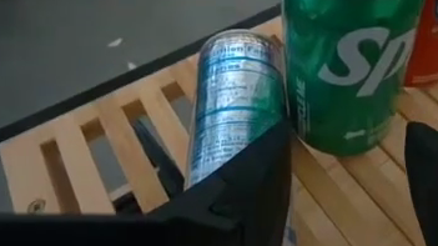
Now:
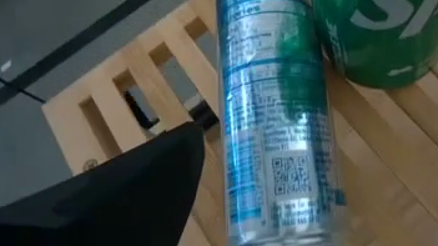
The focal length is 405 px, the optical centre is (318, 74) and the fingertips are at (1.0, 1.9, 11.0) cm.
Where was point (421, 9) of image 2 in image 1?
[375, 69]
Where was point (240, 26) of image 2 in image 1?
[220, 79]
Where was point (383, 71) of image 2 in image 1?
[341, 133]
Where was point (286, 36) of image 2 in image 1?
[259, 93]
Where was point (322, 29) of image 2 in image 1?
[291, 90]
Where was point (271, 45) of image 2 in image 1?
[245, 96]
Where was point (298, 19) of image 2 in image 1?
[271, 81]
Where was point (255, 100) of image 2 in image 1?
[225, 138]
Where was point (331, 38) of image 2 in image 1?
[298, 97]
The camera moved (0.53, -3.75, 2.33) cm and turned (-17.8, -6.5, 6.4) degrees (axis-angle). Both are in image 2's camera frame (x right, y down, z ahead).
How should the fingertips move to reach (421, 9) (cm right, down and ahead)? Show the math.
In image 1: (375, 69)
Lens distortion: small
Without the rotation = (375, 69) rotated by (17.8, 6.5, -6.4) degrees = (419, -73)
Parallax in y = -73 − 9 = -82 px
Pixels from centre = -73 − 74 = -147 px
Depth = (focal length × move down − pixels from centre × move ahead) / parallax = (405 × (-3.75) − (-147) × 2.33) / (-82) = (-1518.75 − (-342.51)) / (-82) = -1176.24 / (-82) = 14.3 cm
Right of the camera = (x − centre x) × depth / focal length = (421 − 318) × 14.3 / 405 = 3.6 cm
Down from the camera = (y − centre y) × depth / focal length = (9 − 74) × 14.3 / 405 = -2.3 cm
From the fingertips = (right, down, depth) − fingertips = (3.6, -2.3, 14.3) − (1.0, 1.9, 11.0) = (2.6, -4.2, 3.3) cm
Between the fingers? no
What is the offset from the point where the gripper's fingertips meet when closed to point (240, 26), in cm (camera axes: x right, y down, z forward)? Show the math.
In image 1: (220, 79)
Lens distortion: small
Without the rotation = (220, 79) rotated by (17.8, 6.5, -6.4) degrees = (259, -40)
Parallax in y = -40 − 26 = -66 px
Pixels from centre = -40 − 74 = -114 px
Depth = (focal length × move down − pixels from centre × move ahead) / parallax = (405 × (-3.75) − (-114) × 2.33) / (-66) = (-1518.75 − (-265.62)) / (-66) = -1253.13 / (-66) = 19.0 cm
Right of the camera = (x − centre x) × depth / focal length = (240 − 318) × 19.0 / 405 = -3.7 cm
Down from the camera = (y − centre y) × depth / focal length = (26 − 74) × 19.0 / 405 = -2.3 cm
From the fingertips = (right, down, depth) − fingertips = (-3.7, -2.3, 19.0) − (1.0, 1.9, 11.0) = (-4.7, -4.2, 8.0) cm
Between the fingers? no
